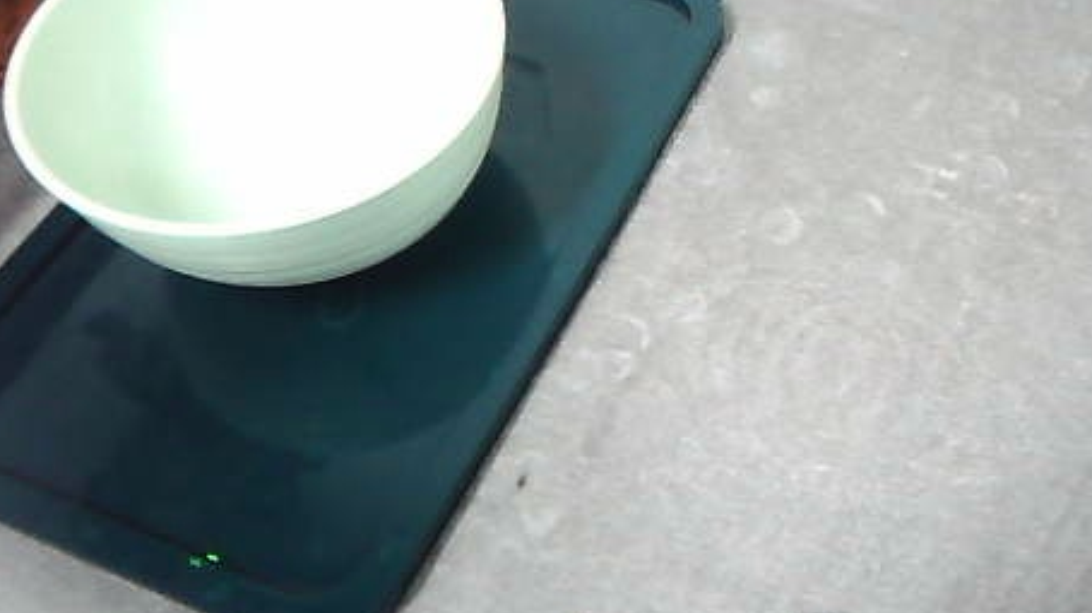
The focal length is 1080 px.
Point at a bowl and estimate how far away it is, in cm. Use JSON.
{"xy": [260, 87], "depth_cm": 34.6}
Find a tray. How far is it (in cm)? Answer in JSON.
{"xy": [253, 453], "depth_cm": 29.9}
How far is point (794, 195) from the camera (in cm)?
35.1
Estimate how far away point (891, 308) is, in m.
0.329
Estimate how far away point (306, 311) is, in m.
0.324
